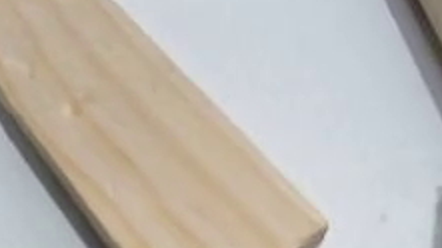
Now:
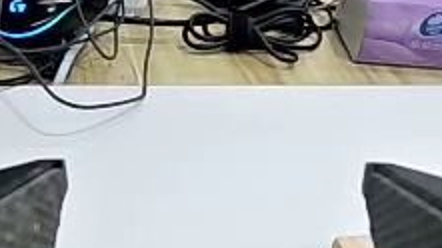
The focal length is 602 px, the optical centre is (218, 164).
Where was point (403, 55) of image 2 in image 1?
out of view
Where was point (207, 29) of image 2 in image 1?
out of view
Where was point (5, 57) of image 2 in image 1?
out of view
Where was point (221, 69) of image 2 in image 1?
out of view
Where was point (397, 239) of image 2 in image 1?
on the gripper
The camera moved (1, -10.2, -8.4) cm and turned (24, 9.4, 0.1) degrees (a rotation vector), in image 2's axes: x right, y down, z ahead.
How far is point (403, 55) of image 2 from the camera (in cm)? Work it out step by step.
Match in image 1: out of view, so can't triangulate
Estimated depth: about 54.7 cm
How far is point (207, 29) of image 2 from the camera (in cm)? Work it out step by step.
Match in image 1: out of view, so can't triangulate
Estimated depth: about 57.2 cm
